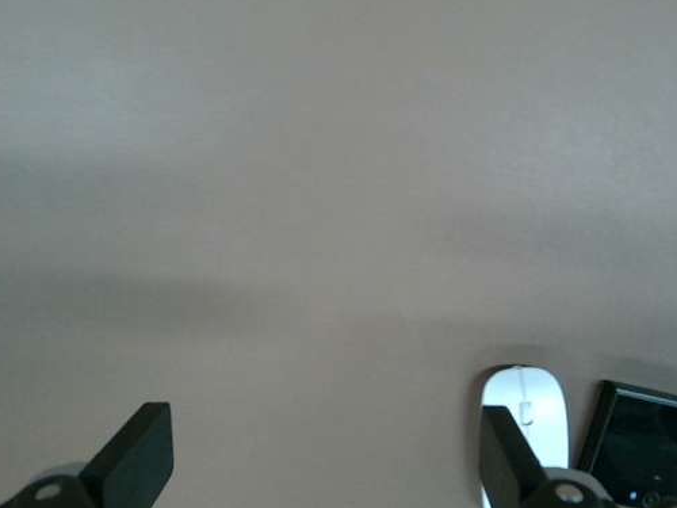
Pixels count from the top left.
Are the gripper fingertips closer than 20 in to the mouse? Yes.
